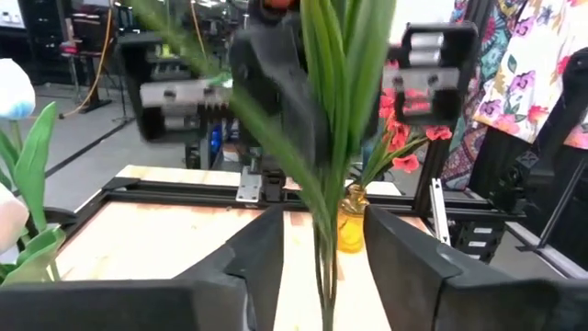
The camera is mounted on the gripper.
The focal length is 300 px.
For a time-of-flight sensor at the lens, would the red-orange artificial flower at <405, 164> or the green leaf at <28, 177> return its echo earlier? Pick the green leaf or the red-orange artificial flower at <405, 164>.
A) the green leaf
B) the red-orange artificial flower

A)

To put a marker next to the red-orange artificial flower at <405, 164> on the side farthest from the green leaf, should it go on the left or right of the red-orange artificial flower at <405, 164> in the photo?
A) left
B) right

B)

Turn this picture upside down. Is the red-orange artificial flower at <405, 164> then on the right or left of the green leaf?
A) right
B) left

B)

